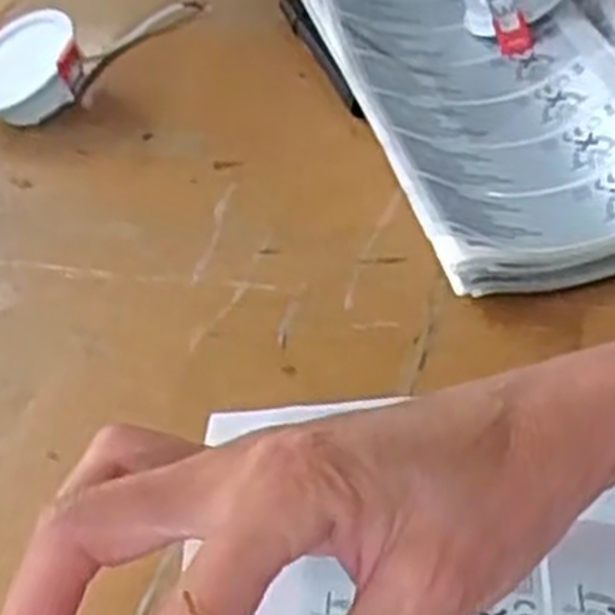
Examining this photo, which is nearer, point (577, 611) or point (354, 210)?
point (577, 611)

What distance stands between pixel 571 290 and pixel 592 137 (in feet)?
0.295

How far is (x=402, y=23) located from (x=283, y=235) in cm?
17.2

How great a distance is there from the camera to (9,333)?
49.4cm

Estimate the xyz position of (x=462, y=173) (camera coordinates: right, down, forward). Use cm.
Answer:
(7.2, -6.2, 49.9)

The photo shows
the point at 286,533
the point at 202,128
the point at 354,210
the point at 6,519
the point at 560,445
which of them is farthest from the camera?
the point at 202,128

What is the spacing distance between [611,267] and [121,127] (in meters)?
0.300

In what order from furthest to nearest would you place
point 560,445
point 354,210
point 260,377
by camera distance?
point 354,210 > point 260,377 > point 560,445

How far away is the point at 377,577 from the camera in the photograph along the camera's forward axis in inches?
9.32

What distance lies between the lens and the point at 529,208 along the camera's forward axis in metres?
0.487

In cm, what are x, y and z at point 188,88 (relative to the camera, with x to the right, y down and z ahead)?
(-7.0, -12.9, 64.6)

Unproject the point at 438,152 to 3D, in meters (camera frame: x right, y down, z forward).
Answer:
(0.062, -0.073, 0.511)

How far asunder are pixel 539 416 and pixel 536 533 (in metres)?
0.027

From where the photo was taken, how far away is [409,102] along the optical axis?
0.552m

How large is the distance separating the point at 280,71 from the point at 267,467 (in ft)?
1.491

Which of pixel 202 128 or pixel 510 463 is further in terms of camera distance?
pixel 202 128

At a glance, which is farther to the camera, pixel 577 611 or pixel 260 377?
pixel 260 377

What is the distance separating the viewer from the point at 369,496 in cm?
23.3

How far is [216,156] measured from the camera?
59.1 centimetres

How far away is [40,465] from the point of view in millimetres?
431

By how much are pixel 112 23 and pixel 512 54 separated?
0.289 m

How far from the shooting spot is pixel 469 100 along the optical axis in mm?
558

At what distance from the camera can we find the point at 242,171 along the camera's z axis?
573 mm
